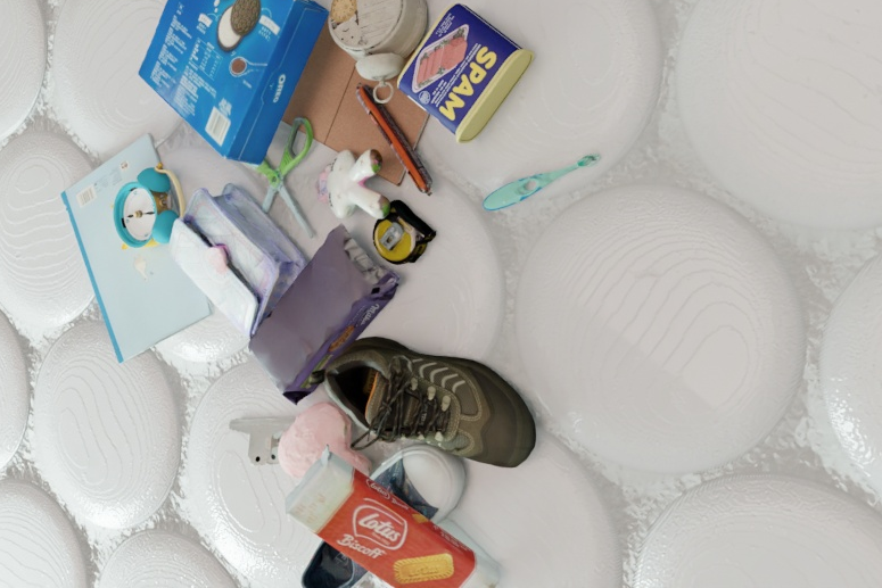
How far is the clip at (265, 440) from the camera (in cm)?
123.4
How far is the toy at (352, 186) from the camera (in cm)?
115.2
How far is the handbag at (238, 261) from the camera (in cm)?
123.6
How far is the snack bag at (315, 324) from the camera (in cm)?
117.5
